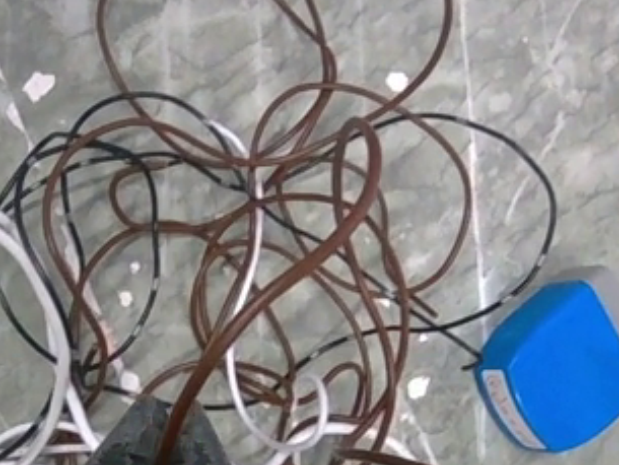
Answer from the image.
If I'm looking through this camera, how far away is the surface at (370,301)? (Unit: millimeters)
approx. 264 millimeters
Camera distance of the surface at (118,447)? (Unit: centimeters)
approx. 11.0 centimeters
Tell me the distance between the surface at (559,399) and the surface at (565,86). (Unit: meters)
approx. 0.110 meters
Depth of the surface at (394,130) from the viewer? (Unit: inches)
approx. 11.0 inches
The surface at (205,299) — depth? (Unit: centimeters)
approx. 24.2 centimeters
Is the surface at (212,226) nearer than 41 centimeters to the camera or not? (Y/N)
Y
